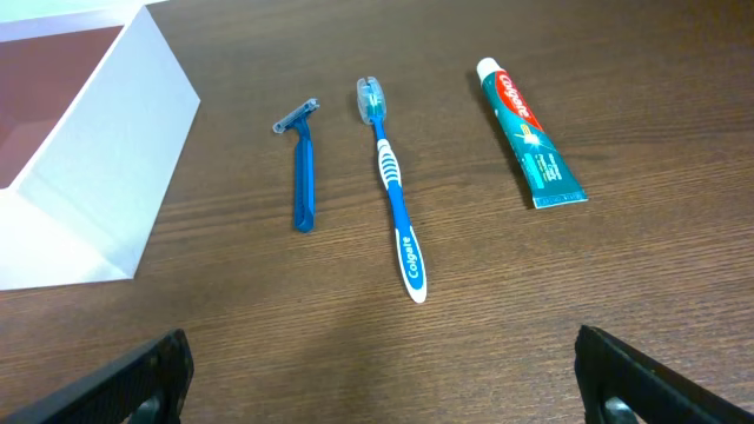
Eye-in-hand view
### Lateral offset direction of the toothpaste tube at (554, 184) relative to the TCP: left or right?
right

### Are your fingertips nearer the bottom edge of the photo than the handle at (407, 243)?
yes

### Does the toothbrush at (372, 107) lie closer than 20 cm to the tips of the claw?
no

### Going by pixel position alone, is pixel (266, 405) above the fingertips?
no

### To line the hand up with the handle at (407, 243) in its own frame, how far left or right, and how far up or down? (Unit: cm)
right 2.0 cm, down 4.4 cm

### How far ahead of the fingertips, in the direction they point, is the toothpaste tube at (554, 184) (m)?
about 0.158 m

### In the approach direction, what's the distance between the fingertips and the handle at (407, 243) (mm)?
about 134 mm

